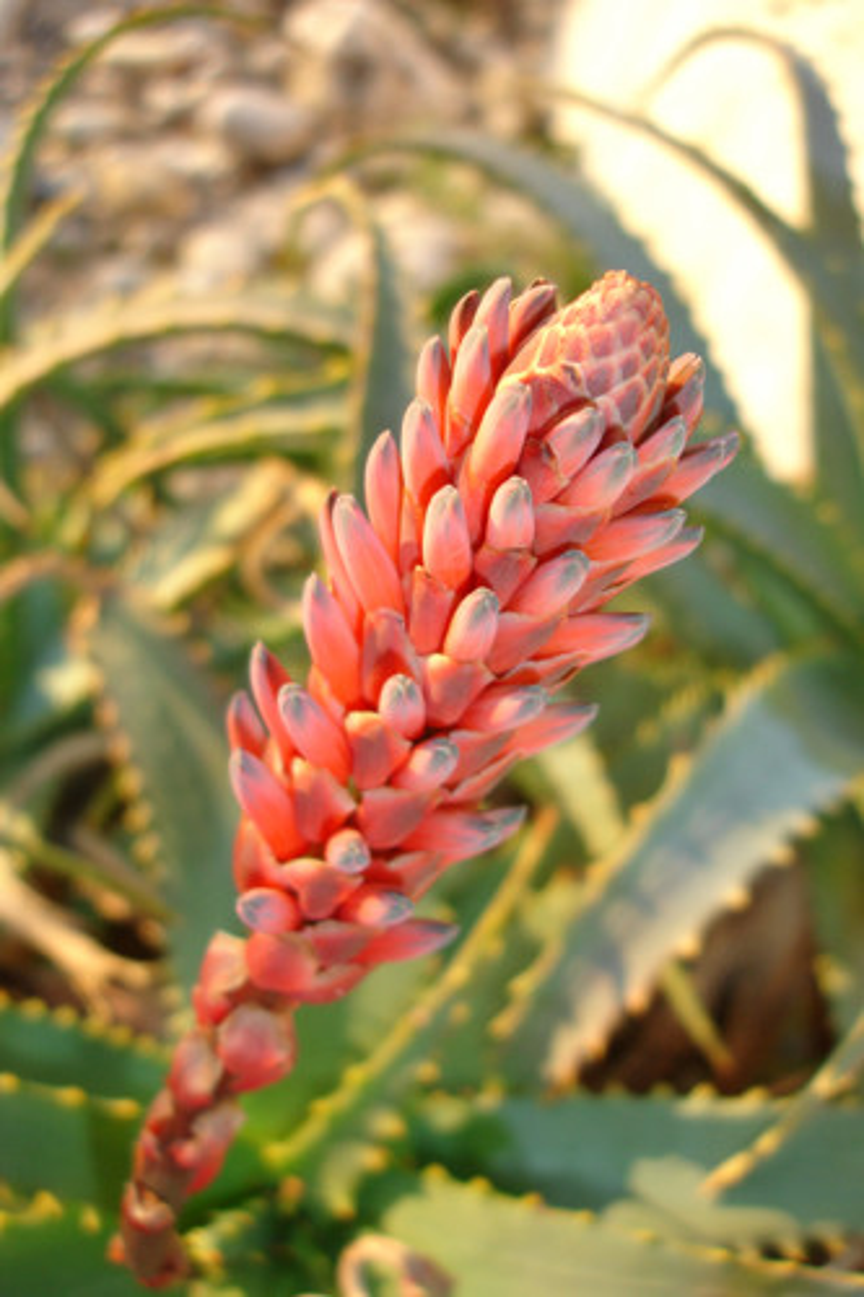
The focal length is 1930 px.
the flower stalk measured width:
61mm
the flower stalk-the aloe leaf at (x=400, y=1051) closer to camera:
the flower stalk
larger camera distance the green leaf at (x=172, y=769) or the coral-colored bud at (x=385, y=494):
the green leaf
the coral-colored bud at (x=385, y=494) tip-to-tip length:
28mm
